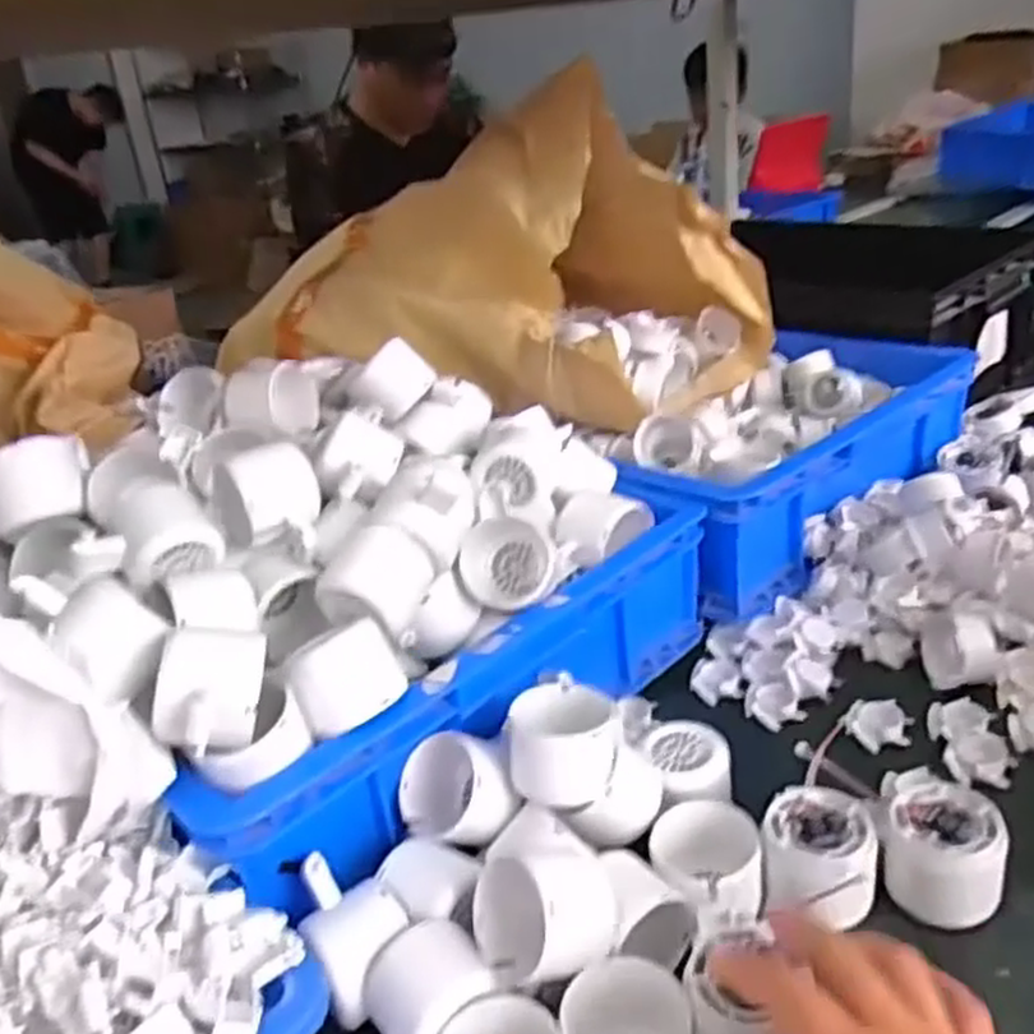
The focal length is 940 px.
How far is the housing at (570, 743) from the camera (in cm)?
53.7
